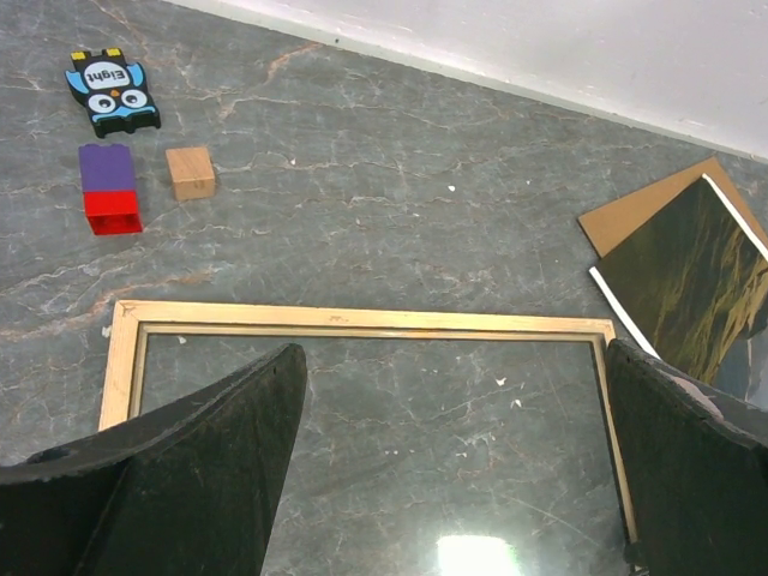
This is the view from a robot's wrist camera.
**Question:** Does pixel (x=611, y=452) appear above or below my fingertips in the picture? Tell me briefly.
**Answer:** In the picture, pixel (x=611, y=452) is below the fingertips.

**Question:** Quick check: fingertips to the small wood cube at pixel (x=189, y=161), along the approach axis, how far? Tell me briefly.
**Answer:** Roughly 10.1 inches ahead of the tips.

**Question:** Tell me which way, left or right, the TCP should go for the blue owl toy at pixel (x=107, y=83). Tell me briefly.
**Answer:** Left!

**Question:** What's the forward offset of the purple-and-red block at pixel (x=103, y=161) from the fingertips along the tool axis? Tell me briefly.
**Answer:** 9.1 inches in the pointing direction.

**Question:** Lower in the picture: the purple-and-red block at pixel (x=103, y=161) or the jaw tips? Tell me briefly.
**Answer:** The jaw tips are lower in the picture.

